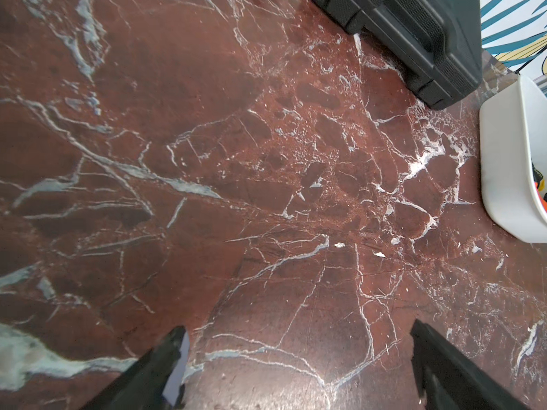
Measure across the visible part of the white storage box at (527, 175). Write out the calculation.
Actual size ~ 22.8 cm
Edges: (511, 85), (540, 242)
Size in pixels = sqrt((540 - 511)**2 + (242 - 85)**2) = 160 px
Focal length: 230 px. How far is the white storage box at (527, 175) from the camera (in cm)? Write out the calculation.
Depth = focal length * actual size / size in pixels = 230 * 22.8 / 160 = 32.8 cm
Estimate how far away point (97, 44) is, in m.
0.152
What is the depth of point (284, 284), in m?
0.176
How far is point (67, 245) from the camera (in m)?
0.125
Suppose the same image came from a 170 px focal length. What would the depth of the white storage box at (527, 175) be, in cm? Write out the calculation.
Depth = focal length * actual size / size in pixels = 170 * 22.8 / 160 = 24.2 cm
